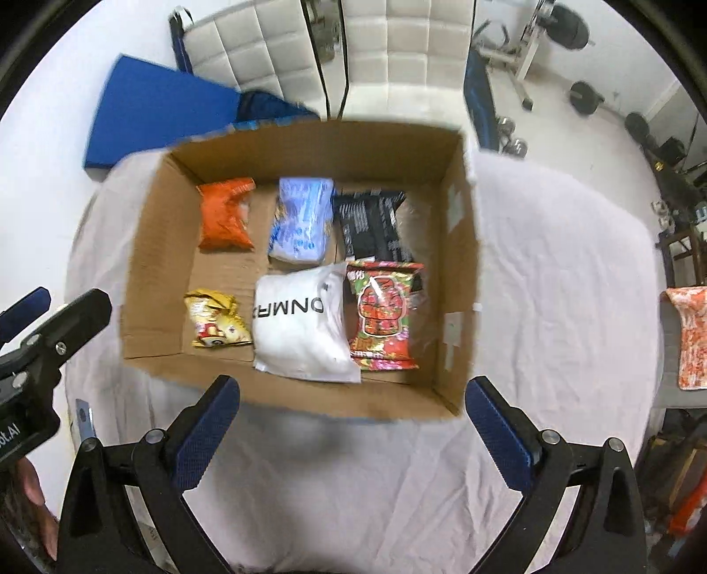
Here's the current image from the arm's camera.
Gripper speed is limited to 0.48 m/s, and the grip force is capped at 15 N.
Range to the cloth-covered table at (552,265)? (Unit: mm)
285
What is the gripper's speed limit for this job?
0.48 m/s
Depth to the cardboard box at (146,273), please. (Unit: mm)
243
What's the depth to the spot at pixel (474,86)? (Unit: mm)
956
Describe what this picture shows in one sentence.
A wide-angle view looks down past black gripper fingers with blue pads at an open cardboard box holding several colorful packets and a white bag, with chairs and weights in the background.
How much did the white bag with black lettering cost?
The photo doesn't show what the white bag cost, so I can't tell.
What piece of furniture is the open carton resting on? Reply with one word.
Table
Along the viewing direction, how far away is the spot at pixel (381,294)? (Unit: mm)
262
